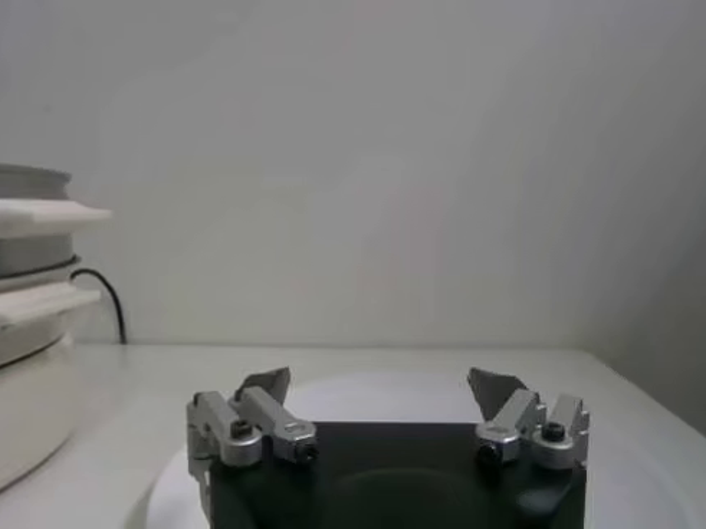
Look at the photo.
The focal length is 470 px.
The picture puts the point at x=111, y=338 at a depth of 26 inches.
Measured in 3D, the distance from the point at x=470, y=45 to the point at x=111, y=338 is 25 inches.
In terms of distance to the camera, between the point at x=698, y=308 and the point at x=49, y=292 the larger belongs to the point at x=698, y=308.
Of the point at x=36, y=230 and the point at x=703, y=305, the one in front from the camera's view is the point at x=36, y=230.
The camera sees the point at x=626, y=189 at a depth of 24 inches.
The distance of the point at x=49, y=292 from the point at x=703, y=305 is about 30 inches.
